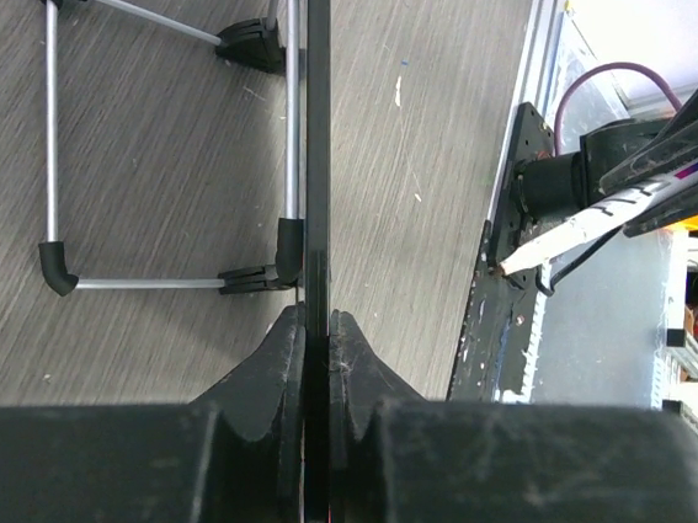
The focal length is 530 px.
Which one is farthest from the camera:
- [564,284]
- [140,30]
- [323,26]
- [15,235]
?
[564,284]

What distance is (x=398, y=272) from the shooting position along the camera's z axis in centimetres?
42.5

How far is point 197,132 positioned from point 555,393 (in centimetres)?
47.3

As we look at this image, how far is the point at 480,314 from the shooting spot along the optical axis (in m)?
0.501

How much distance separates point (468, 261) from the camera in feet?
1.621

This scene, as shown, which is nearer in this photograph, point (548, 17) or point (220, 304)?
point (220, 304)

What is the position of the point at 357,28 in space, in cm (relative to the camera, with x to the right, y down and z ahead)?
(0.6, -18.2, 41.4)

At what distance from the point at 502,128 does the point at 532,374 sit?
0.839 ft

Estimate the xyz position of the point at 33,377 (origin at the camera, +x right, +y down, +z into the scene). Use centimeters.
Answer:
(-14.7, 5.4, 24.0)

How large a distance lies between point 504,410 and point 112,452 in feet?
0.080

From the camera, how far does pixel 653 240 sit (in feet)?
2.798

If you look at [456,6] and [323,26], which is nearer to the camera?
[323,26]

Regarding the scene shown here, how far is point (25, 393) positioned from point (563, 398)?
53.7cm

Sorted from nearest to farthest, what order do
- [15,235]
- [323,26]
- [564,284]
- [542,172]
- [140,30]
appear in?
[323,26]
[15,235]
[140,30]
[542,172]
[564,284]

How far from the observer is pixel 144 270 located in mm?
282

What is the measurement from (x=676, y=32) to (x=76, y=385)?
2.609 ft

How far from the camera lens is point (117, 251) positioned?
0.892ft

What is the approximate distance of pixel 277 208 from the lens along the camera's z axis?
13.64 inches

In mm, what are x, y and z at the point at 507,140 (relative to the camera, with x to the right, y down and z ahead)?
(166, -127, 565)

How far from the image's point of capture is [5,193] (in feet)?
0.779

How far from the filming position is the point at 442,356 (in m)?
0.458

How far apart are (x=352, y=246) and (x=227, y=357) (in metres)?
0.129
